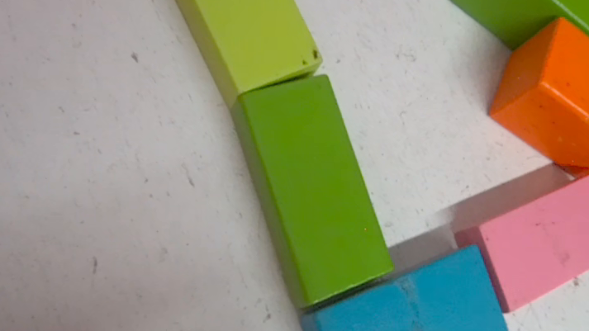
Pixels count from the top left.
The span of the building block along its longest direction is 6 cm.
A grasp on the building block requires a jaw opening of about 3 cm.
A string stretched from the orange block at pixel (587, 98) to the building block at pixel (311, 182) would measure 10 cm.
